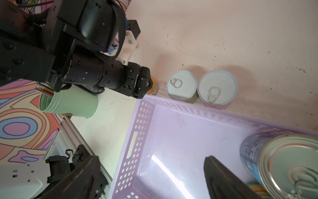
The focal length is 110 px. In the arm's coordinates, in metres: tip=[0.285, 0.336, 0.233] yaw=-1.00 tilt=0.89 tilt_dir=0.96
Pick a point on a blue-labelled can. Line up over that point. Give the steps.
Blue-labelled can: pixel (284, 163)
Spot straight below the gripper: (191, 148)
Offset right in the image: about 0.125 m
Offset up in the image: about -0.007 m
Image right, in the arm's axes = (cos(yaw), sin(yaw)) = (cos(-1.00), sin(-1.00)) = (0.540, -0.841)
Image up, in the arm's axes = (-sin(yaw), cos(yaw)) = (0.841, 0.540)
Move = offset right * image right + offset up * image up = 0.125 * (0.540, -0.841) + (-0.007) * (0.841, 0.540) = (0.062, -0.109) m
New position = tip + move = (0.285, 0.336) + (0.062, -0.109) = (0.347, 0.227) m
Distance to move = sqrt(0.062^2 + (-0.109)^2) = 0.125 m
Lined up before the move (within 0.02 m)? 0.125 >= 0.02, so no
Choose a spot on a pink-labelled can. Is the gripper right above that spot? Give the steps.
Pink-labelled can: pixel (218, 89)
Spot straight below the gripper: (191, 148)
Offset right in the image: about 0.075 m
Offset up in the image: about 0.115 m
Image right, in the arm's axes = (cos(yaw), sin(yaw)) = (cos(-1.00), sin(-1.00)) = (0.540, -0.841)
Image up, in the arm's axes = (-sin(yaw), cos(yaw)) = (0.841, 0.540)
Move = offset right * image right + offset up * image up = 0.075 * (0.540, -0.841) + 0.115 * (0.841, 0.540) = (0.137, -0.001) m
New position = tip + move = (0.285, 0.336) + (0.137, -0.001) = (0.422, 0.335) m
Distance to move = sqrt(0.137^2 + (-0.001)^2) = 0.137 m
Lined up (within 0.02 m)? 0.137 >= 0.02, so no
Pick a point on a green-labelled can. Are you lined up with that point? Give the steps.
Green-labelled can: pixel (181, 86)
Spot straight below the gripper: (191, 148)
Offset right in the image: about 0.000 m
Offset up in the image: about 0.137 m
Image right, in the arm's axes = (cos(yaw), sin(yaw)) = (cos(-1.00), sin(-1.00)) = (0.540, -0.841)
Image up, in the arm's axes = (-sin(yaw), cos(yaw)) = (0.841, 0.540)
Move = offset right * image right + offset up * image up = 0.000 * (0.540, -0.841) + 0.137 * (0.841, 0.540) = (0.115, 0.074) m
New position = tip + move = (0.285, 0.336) + (0.115, 0.074) = (0.400, 0.410) m
Distance to move = sqrt(0.115^2 + 0.074^2) = 0.137 m
Lined up (within 0.02 m)? 0.137 >= 0.02, so no
